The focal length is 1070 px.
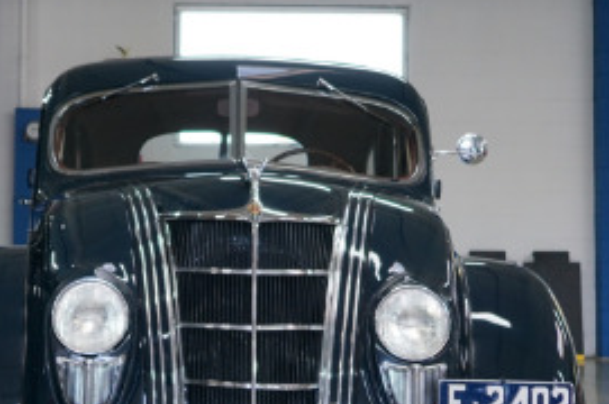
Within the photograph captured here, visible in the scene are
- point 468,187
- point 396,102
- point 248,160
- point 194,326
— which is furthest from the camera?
point 468,187

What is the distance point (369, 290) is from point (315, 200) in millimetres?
300

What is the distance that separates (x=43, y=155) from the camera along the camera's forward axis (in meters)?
3.80

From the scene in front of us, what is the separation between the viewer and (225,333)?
8.46ft

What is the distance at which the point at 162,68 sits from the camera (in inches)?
152

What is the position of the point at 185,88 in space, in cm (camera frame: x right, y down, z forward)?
(-42, -40, 381)

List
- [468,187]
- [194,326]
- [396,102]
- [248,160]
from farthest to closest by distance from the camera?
[468,187] → [396,102] → [248,160] → [194,326]

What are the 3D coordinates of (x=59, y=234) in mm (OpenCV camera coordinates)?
(-627, 83, 2706)

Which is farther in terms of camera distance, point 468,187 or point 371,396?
point 468,187

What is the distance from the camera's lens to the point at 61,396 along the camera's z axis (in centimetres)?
249

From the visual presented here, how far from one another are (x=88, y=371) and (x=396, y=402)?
741mm

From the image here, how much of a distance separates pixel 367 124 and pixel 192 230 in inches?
57.2

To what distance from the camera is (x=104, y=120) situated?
12.6 feet

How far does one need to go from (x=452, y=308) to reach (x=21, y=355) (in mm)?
1066

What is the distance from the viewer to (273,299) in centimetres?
261

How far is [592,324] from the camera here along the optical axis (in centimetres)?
1099

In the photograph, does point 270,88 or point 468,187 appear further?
point 468,187

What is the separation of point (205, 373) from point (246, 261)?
292mm

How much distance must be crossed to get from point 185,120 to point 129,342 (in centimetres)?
146

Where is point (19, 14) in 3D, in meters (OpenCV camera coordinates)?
(-2.89, -1.90, 10.78)

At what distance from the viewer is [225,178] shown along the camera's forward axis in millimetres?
2918

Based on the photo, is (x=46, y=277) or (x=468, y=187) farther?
(x=468, y=187)

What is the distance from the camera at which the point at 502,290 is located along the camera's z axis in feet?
9.45
